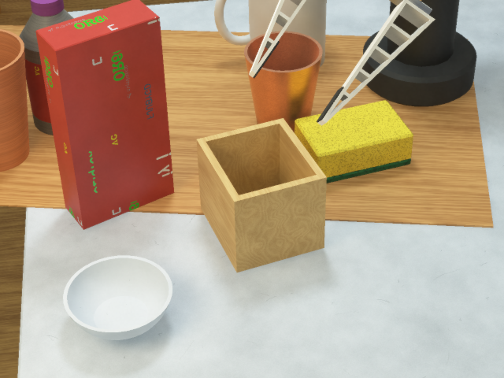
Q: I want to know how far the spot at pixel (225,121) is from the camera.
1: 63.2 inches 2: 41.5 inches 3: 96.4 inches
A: 2
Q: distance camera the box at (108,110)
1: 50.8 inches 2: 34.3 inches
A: 2
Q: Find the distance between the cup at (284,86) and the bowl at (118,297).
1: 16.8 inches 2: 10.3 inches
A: 2
